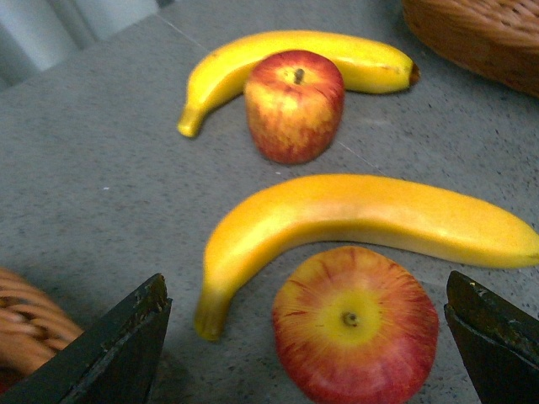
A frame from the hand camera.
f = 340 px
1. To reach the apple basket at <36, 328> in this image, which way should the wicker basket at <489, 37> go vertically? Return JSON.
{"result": "down"}
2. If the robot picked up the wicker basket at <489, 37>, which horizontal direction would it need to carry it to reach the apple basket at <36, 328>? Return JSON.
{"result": "left"}
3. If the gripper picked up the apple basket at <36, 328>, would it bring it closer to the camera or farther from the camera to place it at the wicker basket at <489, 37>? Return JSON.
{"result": "farther"}
